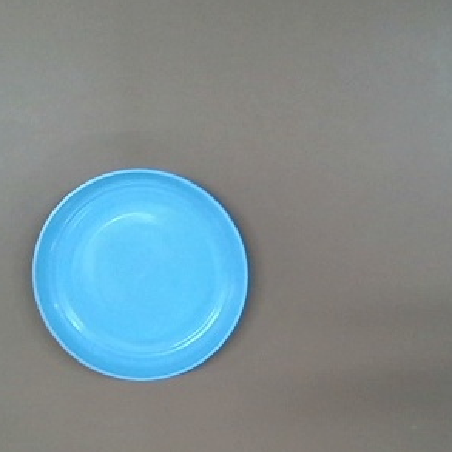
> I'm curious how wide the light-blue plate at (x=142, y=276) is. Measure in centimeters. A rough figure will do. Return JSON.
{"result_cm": 20}
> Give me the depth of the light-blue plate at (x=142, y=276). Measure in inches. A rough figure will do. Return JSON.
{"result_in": 22}
